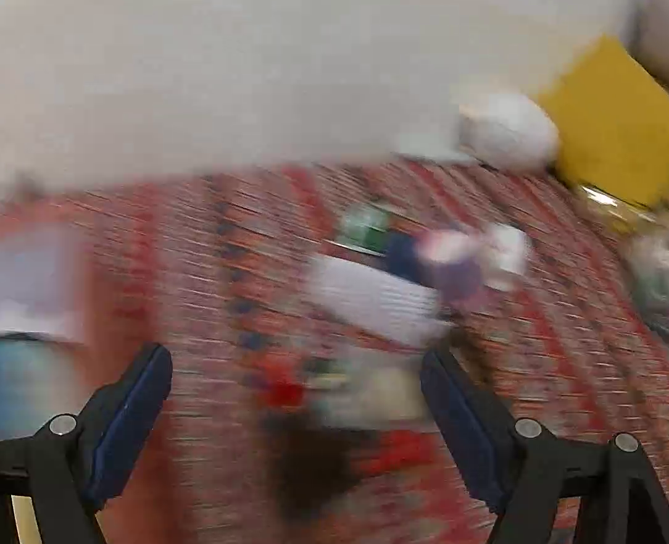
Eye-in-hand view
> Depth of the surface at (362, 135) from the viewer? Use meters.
0.647 m or so.
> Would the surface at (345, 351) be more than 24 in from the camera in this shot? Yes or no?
no
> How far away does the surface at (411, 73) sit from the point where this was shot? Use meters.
Roughly 0.586 m from the viewpoint.
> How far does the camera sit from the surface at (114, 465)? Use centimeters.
6.6 cm from the camera.
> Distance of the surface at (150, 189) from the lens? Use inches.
Approximately 19.2 in.
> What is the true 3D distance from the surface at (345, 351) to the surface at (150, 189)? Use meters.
Roughly 0.353 m in a straight line.
